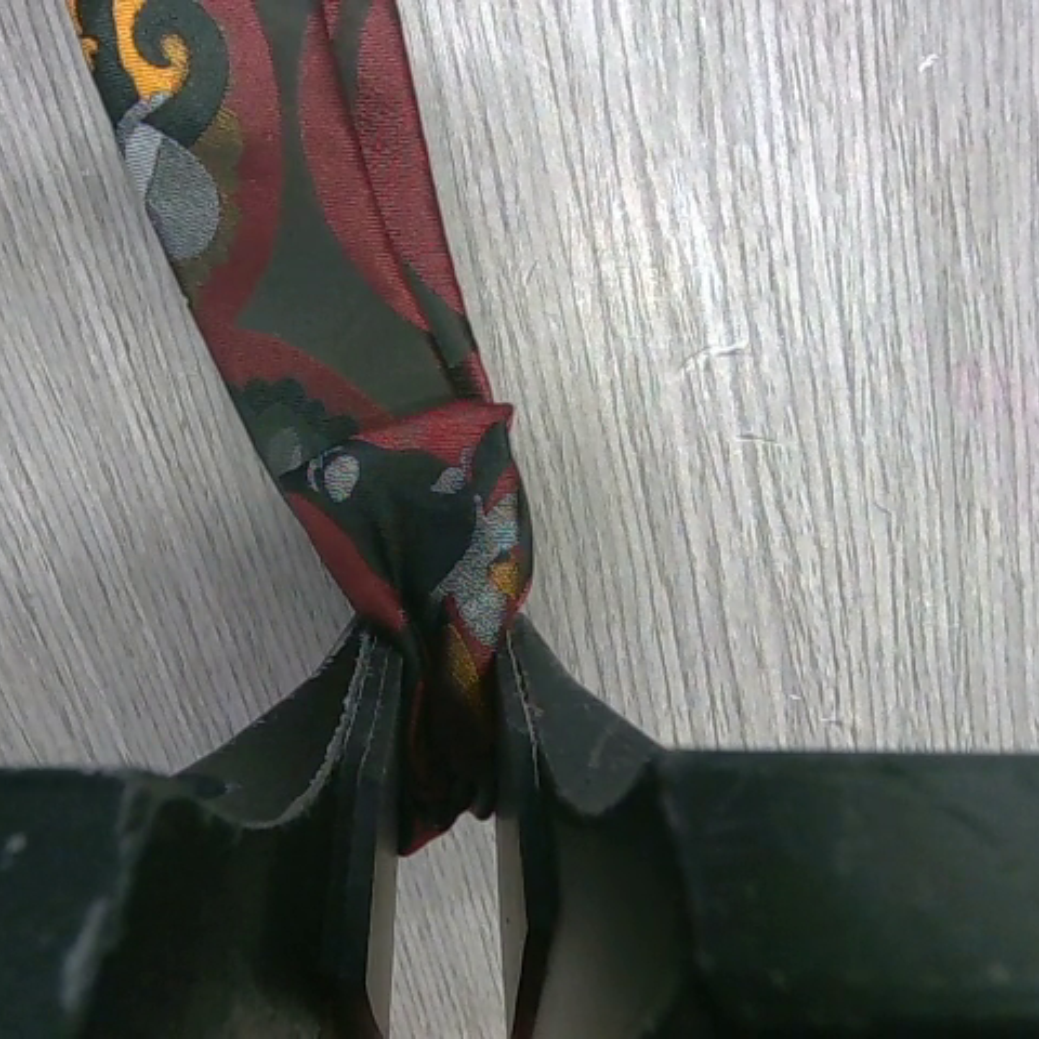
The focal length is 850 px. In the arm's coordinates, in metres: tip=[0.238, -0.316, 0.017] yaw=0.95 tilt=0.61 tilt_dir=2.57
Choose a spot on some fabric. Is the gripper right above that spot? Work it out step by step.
Fabric: pixel (262, 117)
Going straight down, the gripper lands at: (446, 628)
Gap right in the picture ≈ -0.026 m
Gap up in the picture ≈ 0.081 m
Picture right, in the arm's axes = (cos(yaw), sin(yaw)) = (cos(0.95), sin(0.95)) = (0.582, 0.813)
Picture up, in the arm's axes = (-sin(yaw), cos(yaw)) = (-0.813, 0.582)
Move = gap right × picture right + gap up × picture up = -0.026 × (0.582, 0.813) + 0.081 × (-0.813, 0.582) = (-0.081, 0.026) m
Goal = tip + move = (0.238, -0.316) + (-0.081, 0.026) = (0.157, -0.290) m
Distance to move = √((-0.081)² + 0.026²) = 0.085 m
Lined up (within 0.02 m)? 0.085 ≥ 0.02, so no
